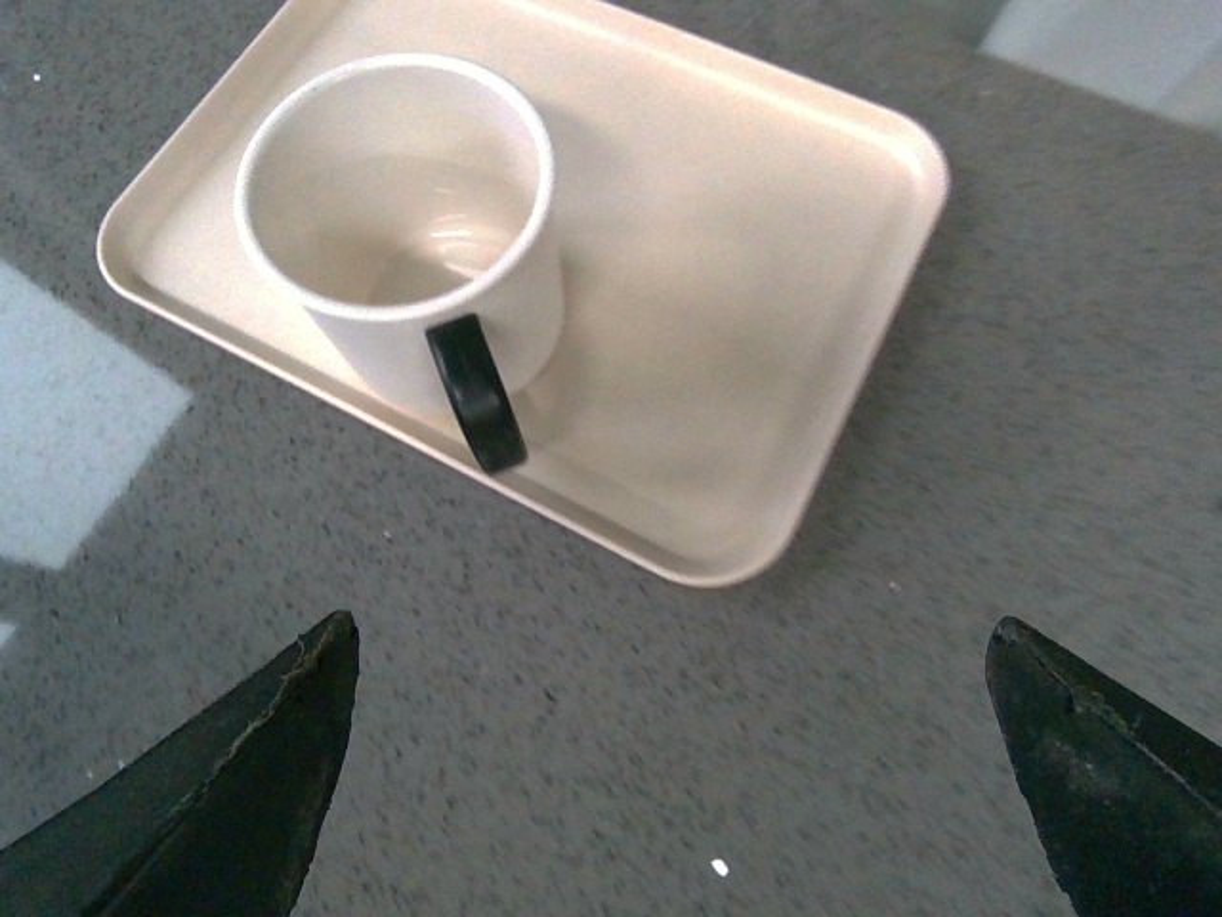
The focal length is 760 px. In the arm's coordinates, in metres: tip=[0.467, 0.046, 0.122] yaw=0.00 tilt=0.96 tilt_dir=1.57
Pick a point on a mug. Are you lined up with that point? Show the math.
Mug: at (396, 182)
Going straight down, the gripper lands at: (623, 750)
Error right in the picture ≈ -0.085 m
Error up in the picture ≈ 0.182 m
Picture right, in the arm's axes = (cos(yaw), sin(yaw)) = (cos(0.00), sin(0.00)) = (1.000, 0.000)
Picture up, in the arm's axes = (-sin(yaw), cos(yaw)) = (0.000, 1.000)
Move = error right × picture right + error up × picture up = -0.085 × (1.000, 0.000) + 0.182 × (0.000, 1.000) = (-0.085, 0.182) m
Goal = tip + move = (0.467, 0.046) + (-0.085, 0.182) = (0.382, 0.228) m
Length of the move = √((-0.085)² + 0.182²) = 0.201 m
Lined up (within 0.02 m)? 0.201 ≥ 0.02, so no
